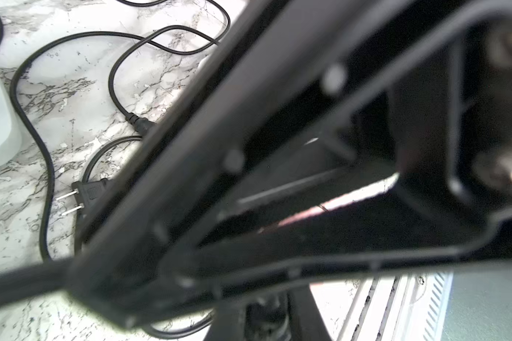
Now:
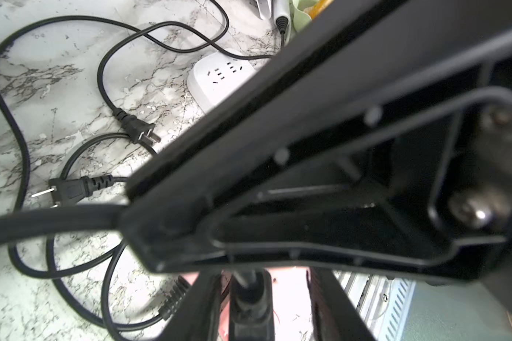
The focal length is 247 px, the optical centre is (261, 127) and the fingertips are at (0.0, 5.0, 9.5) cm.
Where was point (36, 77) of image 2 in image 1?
[53, 93]
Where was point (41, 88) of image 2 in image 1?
[59, 102]
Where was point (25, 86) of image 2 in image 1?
[44, 101]
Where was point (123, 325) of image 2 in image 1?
[164, 332]
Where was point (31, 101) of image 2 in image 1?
[51, 115]
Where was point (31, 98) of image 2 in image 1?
[50, 112]
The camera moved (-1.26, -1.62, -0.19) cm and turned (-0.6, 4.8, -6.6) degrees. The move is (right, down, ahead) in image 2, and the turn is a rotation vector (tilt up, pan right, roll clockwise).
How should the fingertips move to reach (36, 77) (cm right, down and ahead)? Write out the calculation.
In image 1: (53, 93)
Lens distortion: small
Corrected for the turn = (53, 93) rotated by (0.6, -4.8, 6.6) degrees = (20, 61)
Parallax in x = 20 - 36 = -16 px
Pixels from centre = 20 - 261 = -241 px
Depth = (focal length * move right - pixels from centre * move ahead) / parallax = (247 * (-1.26) - (-241) * (-0.19)) / (-16) = (-311.22 - 45.79) / (-16) = -357.01 / (-16) = 22.3 cm
Right of the camera: about -20.5 cm
Down from the camera: about -4.2 cm
Offset = (right, down, depth) - fingertips = (-20.5, -4.2, 22.3) - (0.0, 5.0, 9.5) = (-20.5, -9.2, 12.8) cm
Would closing now pinch that exact spot? no
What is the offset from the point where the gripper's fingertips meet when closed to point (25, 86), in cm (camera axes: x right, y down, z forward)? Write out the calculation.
In image 1: (44, 101)
Lens distortion: small
Corrected for the turn = (44, 101) rotated by (0.6, -4.8, 6.6) degrees = (9, 68)
Parallax in y = 68 - 86 = -18 px
Pixels from centre = 68 - 127 = -59 px
Depth = (focal length * move down - pixels from centre * move ahead) / parallax = (247 * (-1.62) - (-59) * (-0.19)) / (-18) = (-400.14 - 11.21) / (-18) = -411.35 / (-18) = 22.9 cm
Right of the camera: about -22.1 cm
Down from the camera: about -3.6 cm
Offset = (right, down, depth) - fingertips = (-22.1, -3.6, 22.9) - (0.0, 5.0, 9.5) = (-22.1, -8.6, 13.4) cm
Would closing now pinch that exact spot? no
